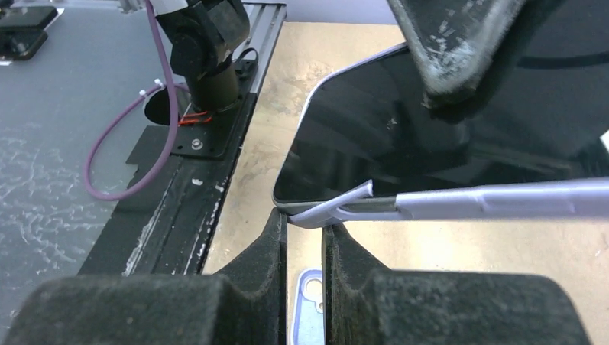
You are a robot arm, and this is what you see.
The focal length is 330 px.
i need the depth for the point at [160, 222]
Answer: Approximately 345 mm
Depth reading at the point at [33, 207]?
Answer: Approximately 362 mm
is the point at [608, 101] further away than 170 mm from cam
True or false?
Answer: False
depth of the point at [82, 71]
Answer: Approximately 523 mm
Relative to the camera, is the point at [216, 114] nearer than the point at [166, 282]? True or false?
Answer: False
How far do you reckon the point at [33, 207] is from the point at [82, 71]?
Answer: Approximately 257 mm
What's the depth of the point at [252, 177] in this frame?
Answer: Approximately 385 mm
Measure the point at [608, 101] to the point at [160, 222], straight line.
Answer: Approximately 354 mm
